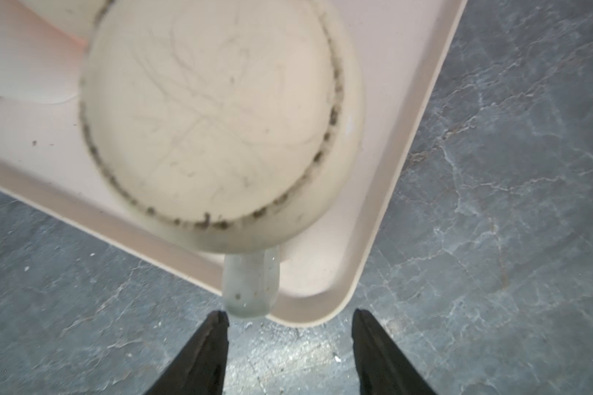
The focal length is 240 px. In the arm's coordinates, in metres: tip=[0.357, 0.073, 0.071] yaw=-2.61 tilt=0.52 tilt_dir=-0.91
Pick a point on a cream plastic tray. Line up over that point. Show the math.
Cream plastic tray: at (17, 145)
Spot straight below the gripper: (294, 274)
Gap right in the picture ≈ -0.182 m
Gap up in the picture ≈ 0.078 m
Picture right, in the arm's axes = (cos(yaw), sin(yaw)) = (cos(-2.61), sin(-2.61)) = (-0.862, -0.507)
Picture up, in the arm's axes = (-sin(yaw), cos(yaw)) = (0.507, -0.862)
Move = gap right * picture right + gap up * picture up = -0.182 * (-0.862, -0.507) + 0.078 * (0.507, -0.862) = (0.196, 0.025) m
Target = tip + move = (0.357, 0.073) + (0.196, 0.025) = (0.553, 0.098) m
Length of the move = sqrt(0.196^2 + 0.025^2) = 0.198 m
Lined up before moving (within 0.02 m)? 0.198 >= 0.02, so no
